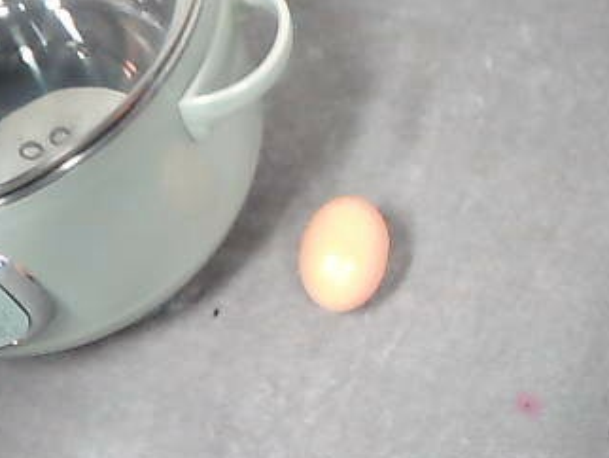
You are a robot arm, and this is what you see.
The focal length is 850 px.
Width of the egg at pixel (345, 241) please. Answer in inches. 1.7
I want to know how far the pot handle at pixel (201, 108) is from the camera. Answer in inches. 13.6
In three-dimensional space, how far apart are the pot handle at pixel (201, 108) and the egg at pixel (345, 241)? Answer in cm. 9.7
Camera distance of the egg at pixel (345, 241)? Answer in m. 0.400
